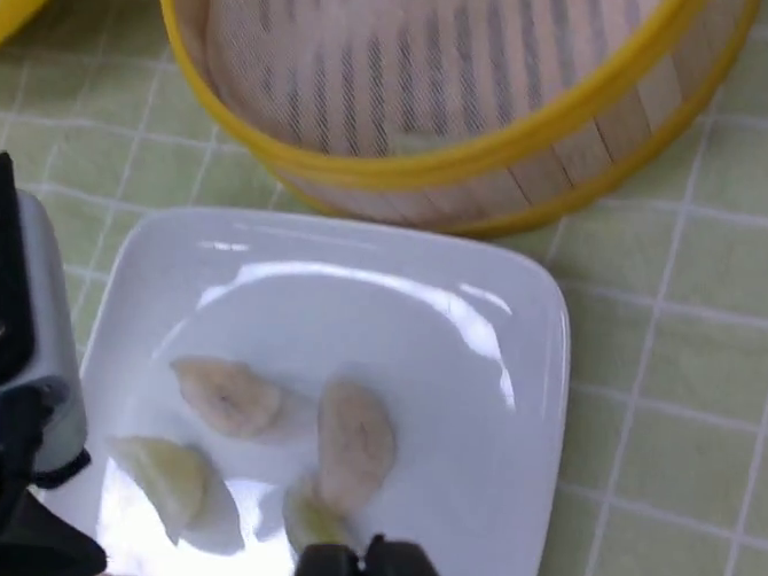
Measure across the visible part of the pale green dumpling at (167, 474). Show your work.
Actual span ~ 3.2 cm
Endpoints: (143, 491), (199, 452)
Span in pixels = sqrt((199 - 143)**2 + (491 - 452)**2) = 68 px
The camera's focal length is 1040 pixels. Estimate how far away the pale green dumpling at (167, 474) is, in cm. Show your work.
Distance from the camera = focal length * actual span / span in pixels = 1040 * 3.2 / 68 = 48.9 cm
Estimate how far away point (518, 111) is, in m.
0.43
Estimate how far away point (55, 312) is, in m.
0.29
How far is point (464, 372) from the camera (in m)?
0.43
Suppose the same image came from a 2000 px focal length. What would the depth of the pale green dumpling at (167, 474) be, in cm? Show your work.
Distance from the camera = focal length * actual span / span in pixels = 2000 * 3.2 / 68 = 94.1 cm
